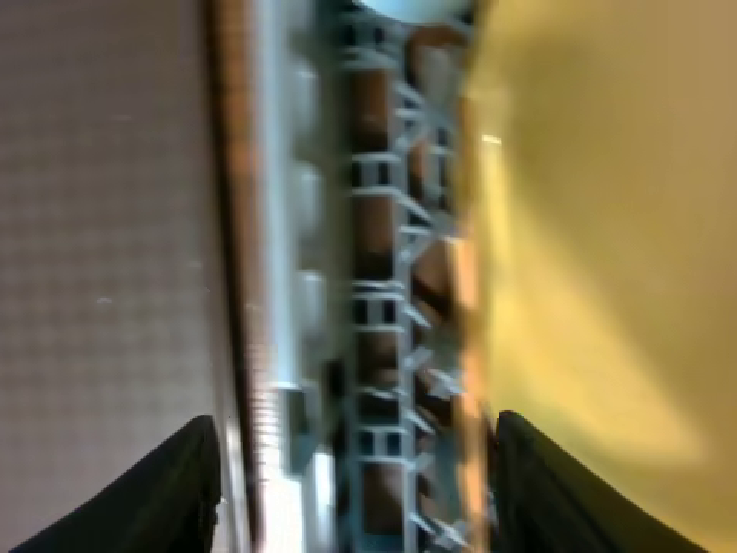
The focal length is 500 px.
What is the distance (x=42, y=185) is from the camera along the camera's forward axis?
10.55 inches

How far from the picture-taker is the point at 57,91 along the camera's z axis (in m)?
0.263

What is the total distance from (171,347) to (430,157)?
171 millimetres

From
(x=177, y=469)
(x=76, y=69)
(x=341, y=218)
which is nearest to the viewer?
(x=177, y=469)

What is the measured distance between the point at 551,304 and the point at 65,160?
0.882 ft

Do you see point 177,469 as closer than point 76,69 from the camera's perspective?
Yes

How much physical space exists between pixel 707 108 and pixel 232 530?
324 mm

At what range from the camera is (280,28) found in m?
0.156

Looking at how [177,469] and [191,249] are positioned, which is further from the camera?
[191,249]

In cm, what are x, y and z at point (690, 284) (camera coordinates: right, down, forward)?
(15.4, 0.4, 24.3)

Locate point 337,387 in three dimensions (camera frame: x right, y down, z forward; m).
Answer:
(-0.015, 0.052, 0.232)

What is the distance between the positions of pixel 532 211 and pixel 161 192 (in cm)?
19.2

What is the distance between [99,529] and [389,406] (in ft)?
0.666

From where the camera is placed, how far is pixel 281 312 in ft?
0.529

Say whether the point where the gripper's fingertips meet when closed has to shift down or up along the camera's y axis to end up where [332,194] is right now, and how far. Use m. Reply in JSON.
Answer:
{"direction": "up", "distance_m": 0.071}

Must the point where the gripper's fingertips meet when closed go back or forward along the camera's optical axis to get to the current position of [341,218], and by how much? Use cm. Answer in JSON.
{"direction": "forward", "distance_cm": 14.2}

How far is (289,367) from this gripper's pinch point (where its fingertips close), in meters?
0.073

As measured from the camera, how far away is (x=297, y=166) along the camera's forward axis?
0.558ft

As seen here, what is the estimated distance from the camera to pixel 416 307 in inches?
9.63

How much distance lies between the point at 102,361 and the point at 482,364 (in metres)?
0.208

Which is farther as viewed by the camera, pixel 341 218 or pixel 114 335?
pixel 114 335

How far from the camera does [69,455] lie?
0.280 meters

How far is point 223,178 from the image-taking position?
0.261 meters

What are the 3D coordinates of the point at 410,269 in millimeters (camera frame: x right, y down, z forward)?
(20, -3, 245)

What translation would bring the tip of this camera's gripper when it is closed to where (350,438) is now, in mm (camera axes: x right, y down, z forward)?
(-5, 47, 157)

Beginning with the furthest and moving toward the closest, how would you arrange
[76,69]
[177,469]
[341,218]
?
[76,69] → [341,218] → [177,469]

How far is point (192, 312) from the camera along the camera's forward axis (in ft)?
0.876
